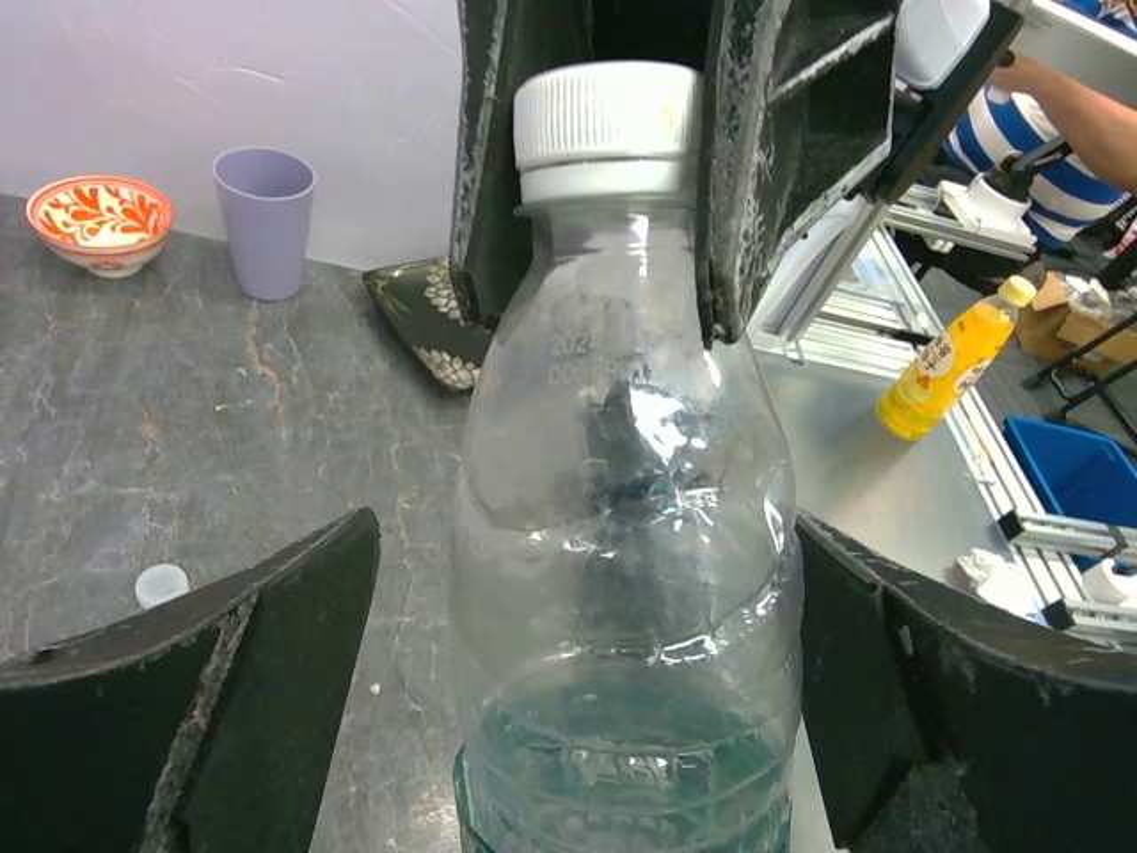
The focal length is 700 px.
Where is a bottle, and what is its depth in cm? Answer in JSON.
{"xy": [626, 558], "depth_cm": 9.6}
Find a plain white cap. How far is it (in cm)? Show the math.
Position in the image: (601, 128)
Endpoints: (513, 135), (696, 127)
Apparent size = √((696 − 513)² + (135 − 127)²) = 183 px
True size ≈ 2.7 cm
Depth = focal length × true size / apparent size = 700 × 2.7 / 183 = 10.3 cm
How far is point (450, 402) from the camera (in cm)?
68.5
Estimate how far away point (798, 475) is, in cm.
75.1
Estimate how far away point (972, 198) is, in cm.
130.9
